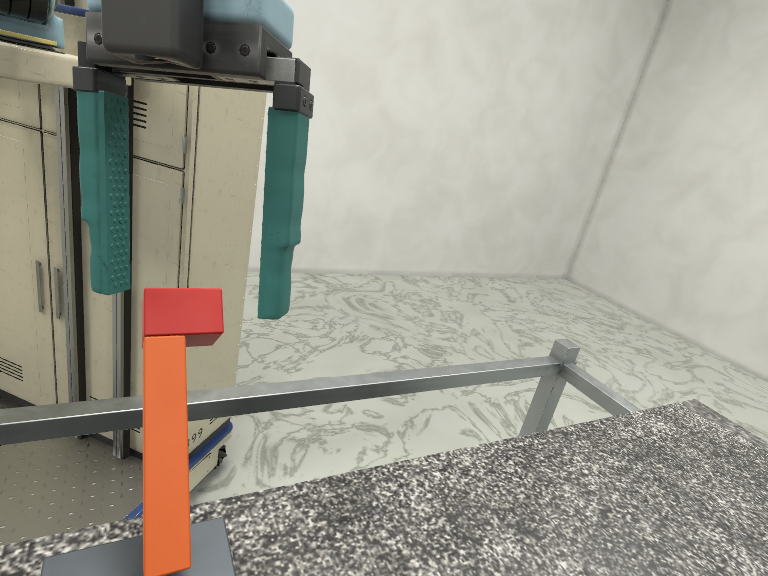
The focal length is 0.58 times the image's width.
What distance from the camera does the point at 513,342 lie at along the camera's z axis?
280.6 centimetres

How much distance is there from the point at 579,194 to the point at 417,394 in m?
2.916

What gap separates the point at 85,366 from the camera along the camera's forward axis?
114.5cm

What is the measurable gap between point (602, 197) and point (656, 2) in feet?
5.062

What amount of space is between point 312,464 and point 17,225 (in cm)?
107.1

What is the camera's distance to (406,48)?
2.851 meters

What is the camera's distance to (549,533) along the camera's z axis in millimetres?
527

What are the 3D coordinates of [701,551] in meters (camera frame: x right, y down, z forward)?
(0.384, 0.319, 0.550)

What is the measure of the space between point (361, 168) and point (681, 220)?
2.538 m

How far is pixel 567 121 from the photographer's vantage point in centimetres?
368.2

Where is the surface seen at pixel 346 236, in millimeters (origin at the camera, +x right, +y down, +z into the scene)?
(-264, -363, 3202)

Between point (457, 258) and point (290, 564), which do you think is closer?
point (290, 564)

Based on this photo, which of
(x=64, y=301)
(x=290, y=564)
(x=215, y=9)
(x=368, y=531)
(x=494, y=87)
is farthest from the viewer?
(x=494, y=87)

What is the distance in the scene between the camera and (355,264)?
3330mm

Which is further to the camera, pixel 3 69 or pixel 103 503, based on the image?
pixel 103 503

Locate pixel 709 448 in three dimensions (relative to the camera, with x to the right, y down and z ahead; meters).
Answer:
(0.551, 0.272, 0.770)

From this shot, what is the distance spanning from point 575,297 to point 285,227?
4.144 meters

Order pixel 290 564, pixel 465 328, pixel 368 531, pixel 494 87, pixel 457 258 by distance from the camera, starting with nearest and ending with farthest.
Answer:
1. pixel 290 564
2. pixel 368 531
3. pixel 465 328
4. pixel 494 87
5. pixel 457 258

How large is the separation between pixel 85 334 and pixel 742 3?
441.3 centimetres

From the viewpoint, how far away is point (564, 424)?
2072mm

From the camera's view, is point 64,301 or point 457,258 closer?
point 64,301

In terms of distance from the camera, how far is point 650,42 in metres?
3.737

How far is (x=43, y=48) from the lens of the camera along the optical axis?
728 millimetres
